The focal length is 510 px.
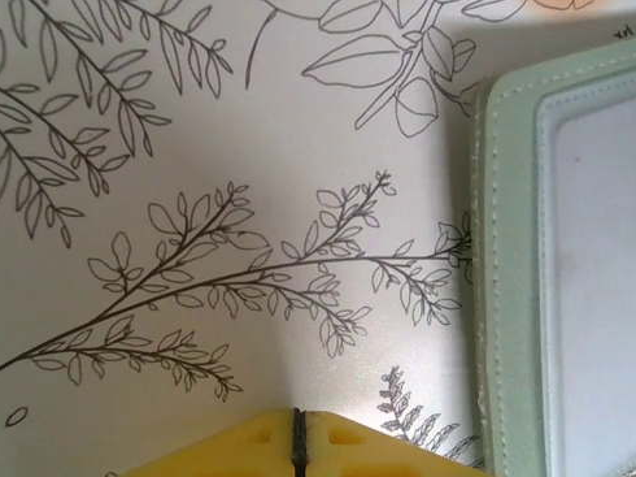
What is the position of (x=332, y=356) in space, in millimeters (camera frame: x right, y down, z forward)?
(3, 23, 97)

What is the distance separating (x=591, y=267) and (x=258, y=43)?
3.33 inches

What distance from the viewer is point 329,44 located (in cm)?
8.0

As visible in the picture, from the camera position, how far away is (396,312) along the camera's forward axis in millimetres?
100

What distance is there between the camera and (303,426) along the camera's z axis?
0.080 meters

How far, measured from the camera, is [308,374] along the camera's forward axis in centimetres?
9.6

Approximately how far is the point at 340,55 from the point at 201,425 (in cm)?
6.8

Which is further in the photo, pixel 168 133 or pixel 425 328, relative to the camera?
pixel 425 328

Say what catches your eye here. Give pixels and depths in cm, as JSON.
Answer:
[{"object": "card holder", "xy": [513, 261], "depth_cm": 10.0}]

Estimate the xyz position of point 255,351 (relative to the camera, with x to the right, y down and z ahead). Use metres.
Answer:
(-0.011, 0.020, 0.090)

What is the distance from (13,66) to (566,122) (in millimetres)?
95

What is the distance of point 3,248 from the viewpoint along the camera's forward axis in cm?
6.9

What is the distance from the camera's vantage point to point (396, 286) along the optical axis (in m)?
0.098

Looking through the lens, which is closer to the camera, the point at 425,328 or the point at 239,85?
the point at 239,85

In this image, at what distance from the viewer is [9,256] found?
69mm

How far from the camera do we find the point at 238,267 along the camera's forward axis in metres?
0.084

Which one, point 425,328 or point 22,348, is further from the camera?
point 425,328
